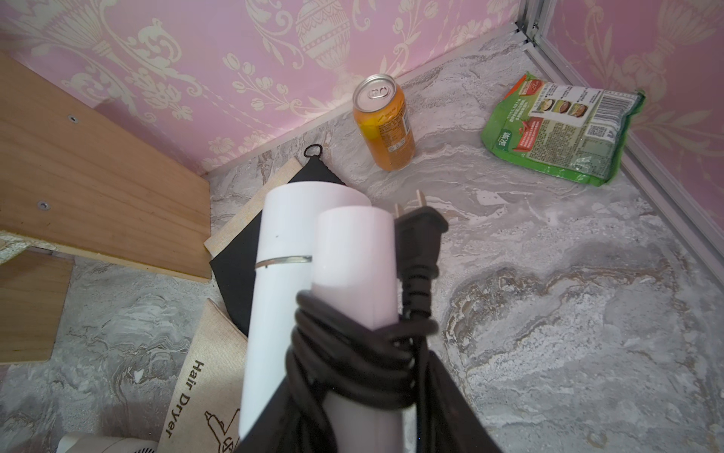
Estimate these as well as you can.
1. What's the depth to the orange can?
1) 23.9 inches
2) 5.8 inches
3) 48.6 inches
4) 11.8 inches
4) 11.8 inches
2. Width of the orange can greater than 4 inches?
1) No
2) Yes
1) No
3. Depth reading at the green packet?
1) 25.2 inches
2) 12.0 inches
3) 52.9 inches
2) 12.0 inches
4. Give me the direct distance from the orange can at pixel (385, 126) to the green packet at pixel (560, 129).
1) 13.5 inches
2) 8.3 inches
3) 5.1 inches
2) 8.3 inches
